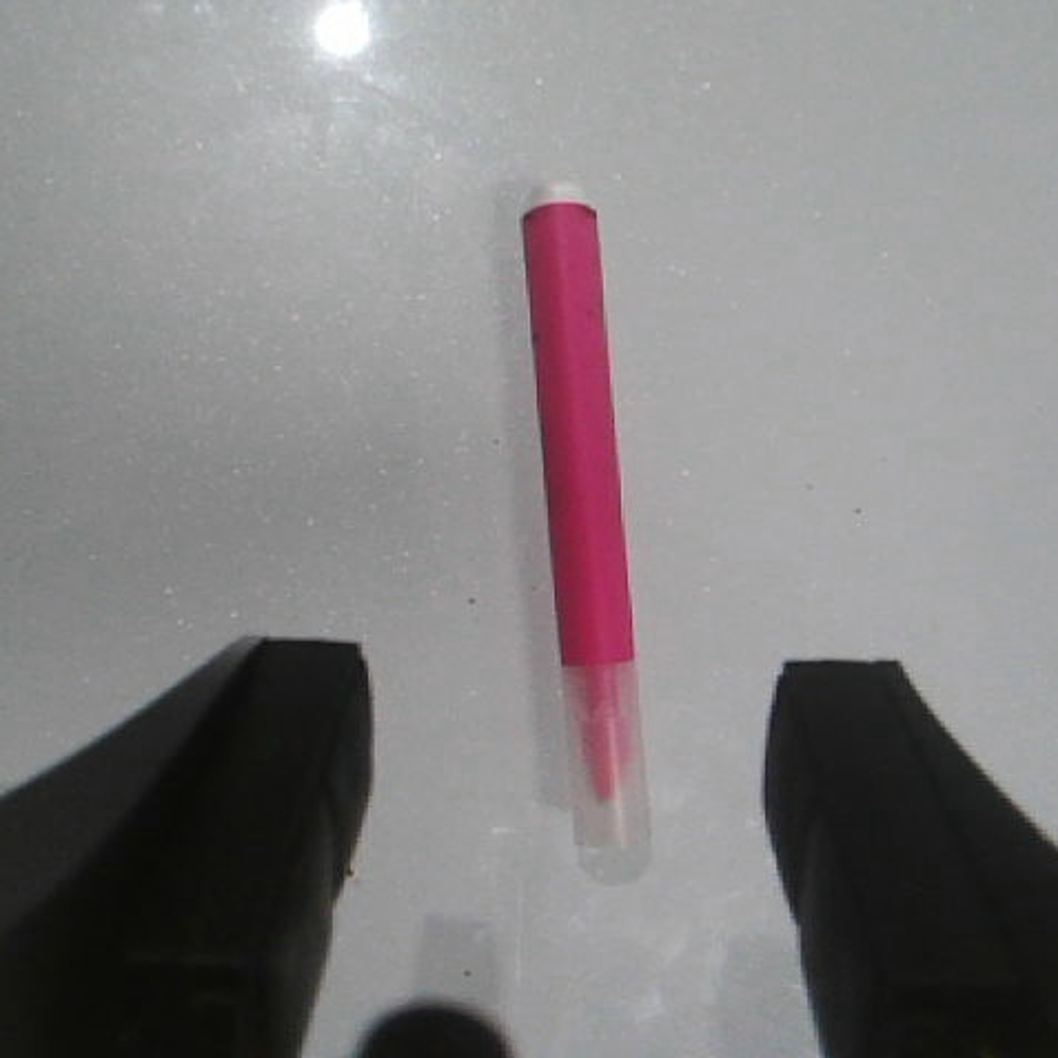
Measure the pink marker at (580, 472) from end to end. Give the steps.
Real size ≈ 13.9 cm
Edge pixels: (556, 186), (615, 869)
Size in the image = √((615 - 556)² + (869 - 186)²) = 686 px
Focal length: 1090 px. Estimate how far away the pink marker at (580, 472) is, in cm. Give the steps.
Depth = focal length × real size / size in the image = 1090 × 13.9 / 686 = 22.1 cm
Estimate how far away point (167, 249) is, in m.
0.225
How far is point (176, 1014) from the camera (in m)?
0.076
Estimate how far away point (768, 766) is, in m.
0.114
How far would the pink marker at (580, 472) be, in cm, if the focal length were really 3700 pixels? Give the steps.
Depth = focal length × real size / size in the image = 3700 × 13.9 / 686 = 75.0 cm
